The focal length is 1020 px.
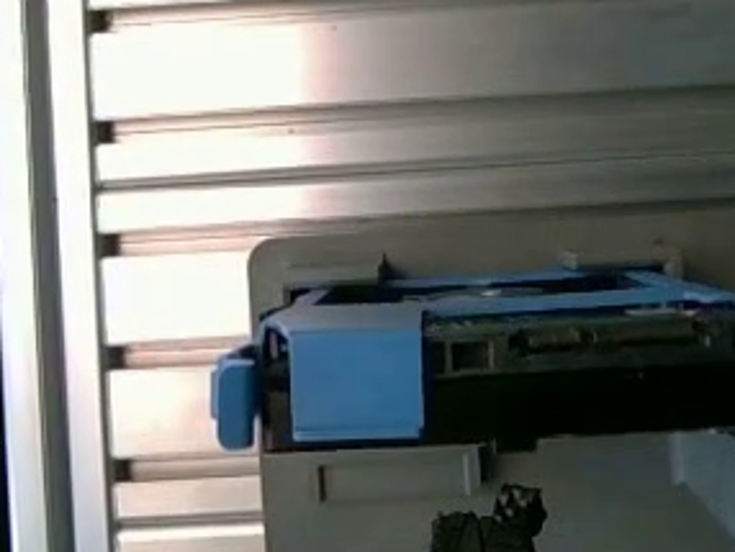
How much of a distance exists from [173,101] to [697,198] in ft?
0.612

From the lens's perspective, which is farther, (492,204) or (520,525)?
(492,204)

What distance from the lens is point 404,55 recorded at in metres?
0.350

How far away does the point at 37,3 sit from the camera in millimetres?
359

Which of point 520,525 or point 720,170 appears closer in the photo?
point 520,525

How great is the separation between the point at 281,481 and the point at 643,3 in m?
0.207

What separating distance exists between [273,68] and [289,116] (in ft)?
0.059

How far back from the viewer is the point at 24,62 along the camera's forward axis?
0.357 metres

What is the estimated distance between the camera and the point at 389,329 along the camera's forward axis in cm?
20.4

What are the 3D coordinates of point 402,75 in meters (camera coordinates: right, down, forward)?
(0.012, -0.070, 0.351)

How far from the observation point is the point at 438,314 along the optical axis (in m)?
0.231

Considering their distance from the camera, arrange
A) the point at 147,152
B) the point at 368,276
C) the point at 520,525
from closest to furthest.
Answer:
the point at 520,525 → the point at 368,276 → the point at 147,152

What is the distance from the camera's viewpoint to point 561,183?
35.1cm

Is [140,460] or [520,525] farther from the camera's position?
[140,460]

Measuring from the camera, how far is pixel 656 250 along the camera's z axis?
34.6cm

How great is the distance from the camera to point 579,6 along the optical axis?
13.57 inches

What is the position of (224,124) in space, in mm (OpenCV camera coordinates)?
(-50, -54, 357)

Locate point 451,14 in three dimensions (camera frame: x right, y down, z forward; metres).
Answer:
(0.029, -0.092, 0.348)

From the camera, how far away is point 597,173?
350 mm

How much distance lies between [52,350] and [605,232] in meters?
0.198

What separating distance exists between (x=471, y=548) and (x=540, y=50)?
0.227m

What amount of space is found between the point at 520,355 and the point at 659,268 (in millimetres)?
155

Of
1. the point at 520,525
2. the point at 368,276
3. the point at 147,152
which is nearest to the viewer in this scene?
the point at 520,525
